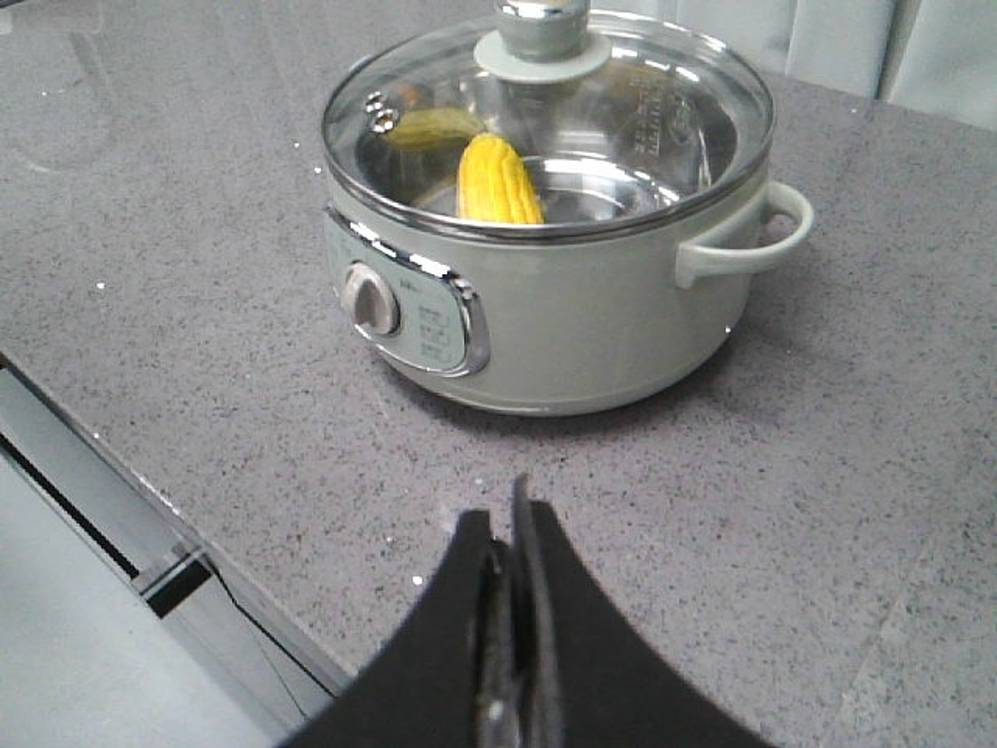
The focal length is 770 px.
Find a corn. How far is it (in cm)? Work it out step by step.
Position in the image: (493, 178)
Opposite edges: (458, 179), (528, 179)
Apparent size = 528 - 458 = 70 px
Actual size: about 4.2 cm
Depth = focal length * actual size / apparent size = 770 * 4.2 / 70 = 46.2 cm
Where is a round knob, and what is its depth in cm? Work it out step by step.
Position in the image: (368, 299)
Opposite edges: (347, 269), (390, 331)
Apparent size = sqrt((390 - 347)^2 + (331 - 269)^2) = 75 px
Actual size: about 3.9 cm
Depth = focal length * actual size / apparent size = 770 * 3.9 / 75 = 40.0 cm
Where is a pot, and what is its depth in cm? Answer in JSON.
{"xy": [447, 304], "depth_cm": 36.1}
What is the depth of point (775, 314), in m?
0.490
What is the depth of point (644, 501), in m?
0.396
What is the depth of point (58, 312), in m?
0.532
